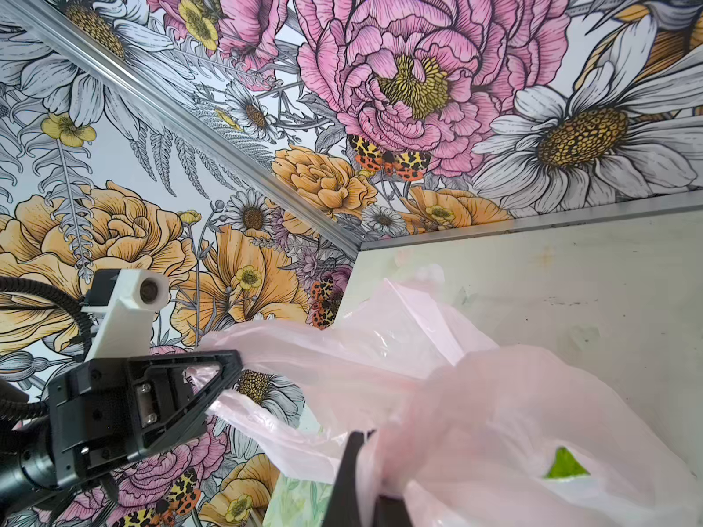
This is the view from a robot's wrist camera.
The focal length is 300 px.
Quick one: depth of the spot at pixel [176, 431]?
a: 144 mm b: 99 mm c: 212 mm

c

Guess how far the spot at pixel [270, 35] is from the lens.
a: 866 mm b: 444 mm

b

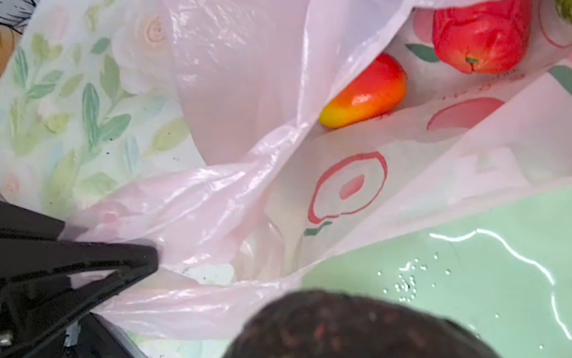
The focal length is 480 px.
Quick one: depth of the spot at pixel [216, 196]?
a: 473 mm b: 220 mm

b

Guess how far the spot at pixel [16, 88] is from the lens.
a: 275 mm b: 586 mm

b

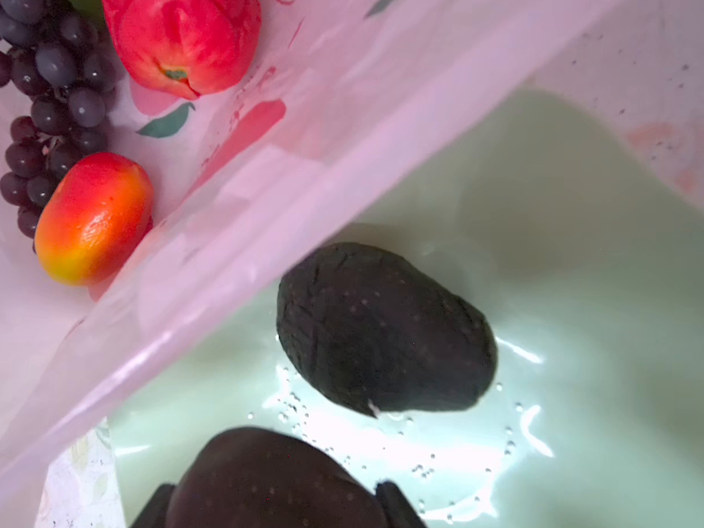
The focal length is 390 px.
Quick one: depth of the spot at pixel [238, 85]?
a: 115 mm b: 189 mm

b

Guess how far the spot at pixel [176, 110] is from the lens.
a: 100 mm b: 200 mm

b

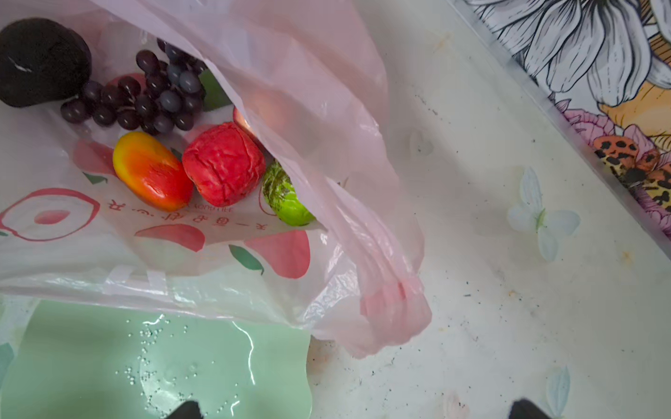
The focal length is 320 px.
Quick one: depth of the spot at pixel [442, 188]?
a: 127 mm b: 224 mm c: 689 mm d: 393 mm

d

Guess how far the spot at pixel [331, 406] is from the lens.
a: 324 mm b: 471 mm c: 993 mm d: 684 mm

a

